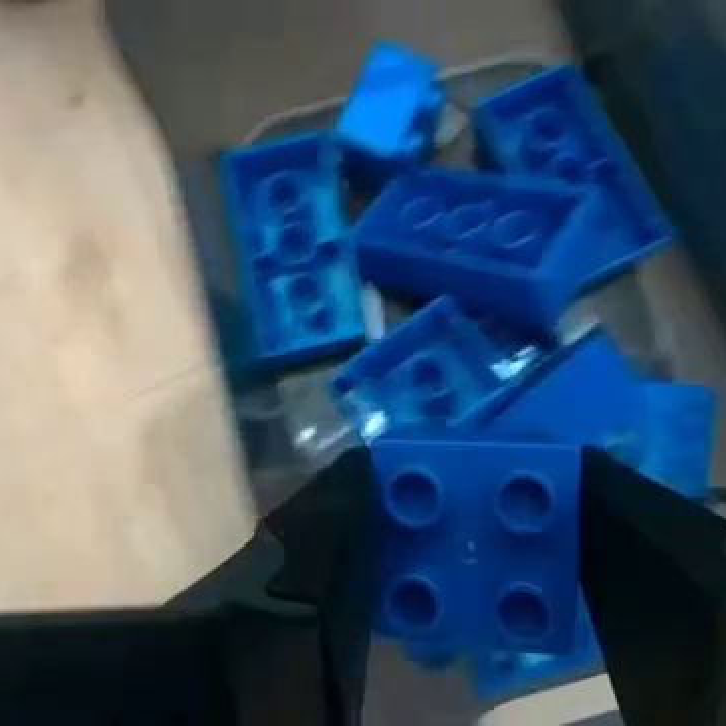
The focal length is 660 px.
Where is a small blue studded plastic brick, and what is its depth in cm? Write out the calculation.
Location: (388, 117)
Opposite edges: (361, 184), (422, 56)
Size in the image = √((422 − 361)² + (184 − 56)²) = 142 px
Real size ≈ 4.0 cm
Depth = focal length × real size ÷ size in the image = 660 × 4.0 ÷ 142 = 18.6 cm
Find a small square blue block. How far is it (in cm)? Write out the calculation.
Location: (478, 577)
Opposite edges: (474, 440), (474, 650)
Size in the image = 650 − 440 = 210 px
Real size ≈ 3.1 cm
Depth = focal length × real size ÷ size in the image = 660 × 3.1 ÷ 210 = 9.7 cm
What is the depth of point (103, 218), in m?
0.222
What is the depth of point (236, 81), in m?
0.228
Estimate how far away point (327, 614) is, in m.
0.065
